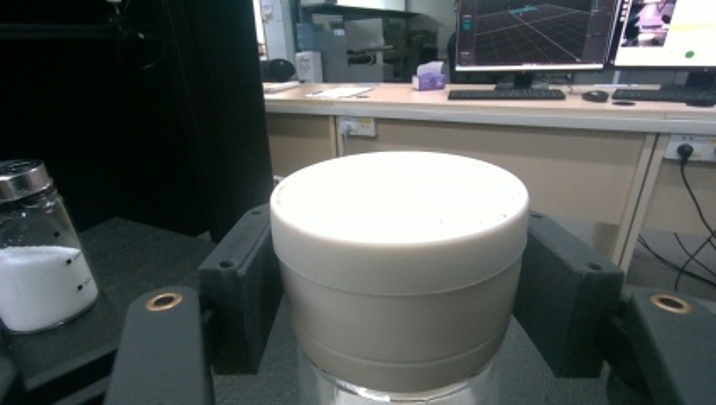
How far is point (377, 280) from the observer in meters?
0.063

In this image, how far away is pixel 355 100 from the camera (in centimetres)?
156.9

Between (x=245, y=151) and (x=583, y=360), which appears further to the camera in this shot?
(x=245, y=151)

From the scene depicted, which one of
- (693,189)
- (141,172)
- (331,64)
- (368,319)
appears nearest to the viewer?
(368,319)

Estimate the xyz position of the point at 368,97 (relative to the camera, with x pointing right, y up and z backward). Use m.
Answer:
(0.050, 0.477, -1.656)

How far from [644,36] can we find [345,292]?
5.844 feet

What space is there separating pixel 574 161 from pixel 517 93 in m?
0.350

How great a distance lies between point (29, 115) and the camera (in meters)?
1.086

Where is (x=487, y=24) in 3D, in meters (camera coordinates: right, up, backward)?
(0.558, 0.770, -1.577)

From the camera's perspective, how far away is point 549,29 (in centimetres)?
148.0

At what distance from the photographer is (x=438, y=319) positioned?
0.219 feet

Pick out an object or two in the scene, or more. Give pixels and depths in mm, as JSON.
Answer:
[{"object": "beige desk", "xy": [471, 107], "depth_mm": 1342}, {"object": "keyboard", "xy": [505, 95], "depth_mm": 1388}]

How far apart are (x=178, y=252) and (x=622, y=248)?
1442 millimetres

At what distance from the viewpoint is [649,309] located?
0.063m

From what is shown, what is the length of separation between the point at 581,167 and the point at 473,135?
37.7 centimetres

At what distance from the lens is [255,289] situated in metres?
0.078

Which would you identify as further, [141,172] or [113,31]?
[141,172]

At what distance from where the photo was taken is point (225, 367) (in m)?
0.077
